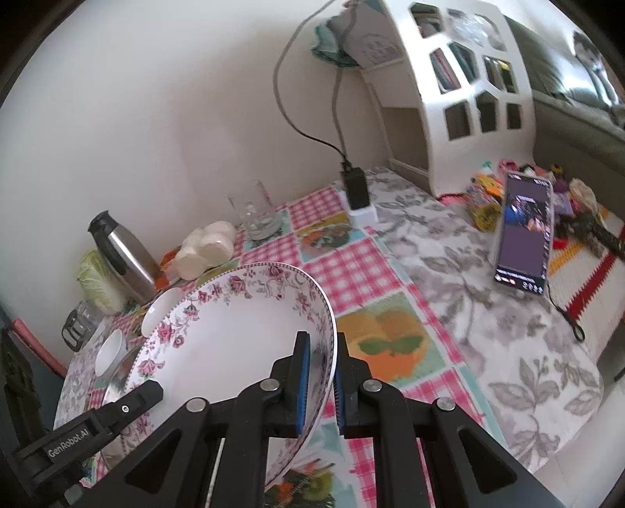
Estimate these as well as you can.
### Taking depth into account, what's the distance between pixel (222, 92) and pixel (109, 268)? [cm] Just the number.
54.5

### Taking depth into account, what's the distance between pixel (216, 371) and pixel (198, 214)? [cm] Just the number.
59.6

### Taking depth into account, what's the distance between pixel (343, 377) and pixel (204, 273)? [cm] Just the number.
49.7

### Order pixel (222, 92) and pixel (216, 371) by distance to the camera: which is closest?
pixel (216, 371)

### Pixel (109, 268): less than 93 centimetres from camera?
Yes.

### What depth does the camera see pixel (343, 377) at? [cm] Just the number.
8.5

